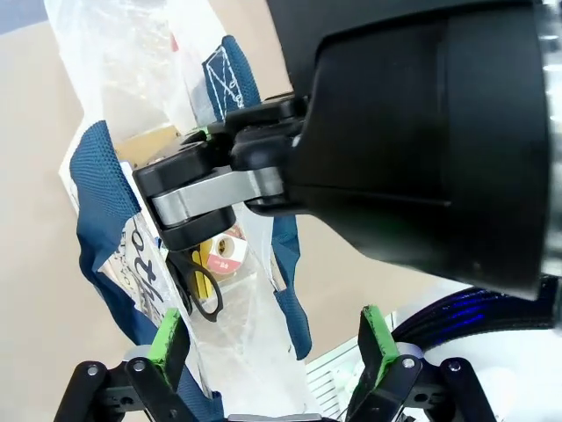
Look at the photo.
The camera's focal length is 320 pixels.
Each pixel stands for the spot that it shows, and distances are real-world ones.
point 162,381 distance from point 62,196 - 33.1 centimetres
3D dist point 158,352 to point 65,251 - 30.6 centimetres
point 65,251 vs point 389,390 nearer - point 389,390
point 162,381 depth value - 8.4 centimetres
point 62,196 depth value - 32.2 centimetres
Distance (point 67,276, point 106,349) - 10.9 centimetres
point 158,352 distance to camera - 10.2 centimetres
